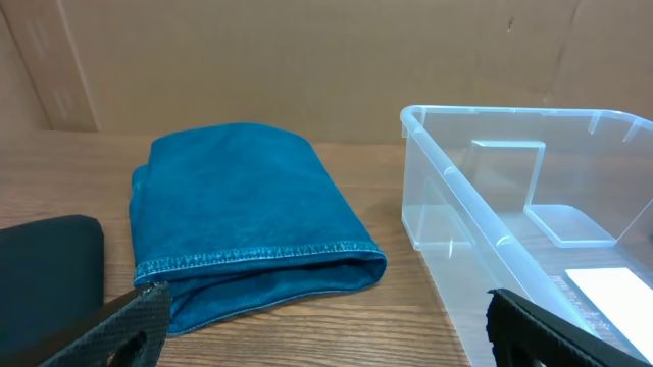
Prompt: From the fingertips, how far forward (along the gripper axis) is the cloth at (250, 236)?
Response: 16.5 cm.

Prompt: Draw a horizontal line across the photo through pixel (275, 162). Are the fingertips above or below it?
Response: The fingertips appear below pixel (275, 162) in the photo.

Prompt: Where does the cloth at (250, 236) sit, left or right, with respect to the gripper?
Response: From what I can see, left.

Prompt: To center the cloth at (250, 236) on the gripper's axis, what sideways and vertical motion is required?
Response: It's 6.6 cm to the left and 9.3 cm down.

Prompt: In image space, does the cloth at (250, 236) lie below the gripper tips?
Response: No.

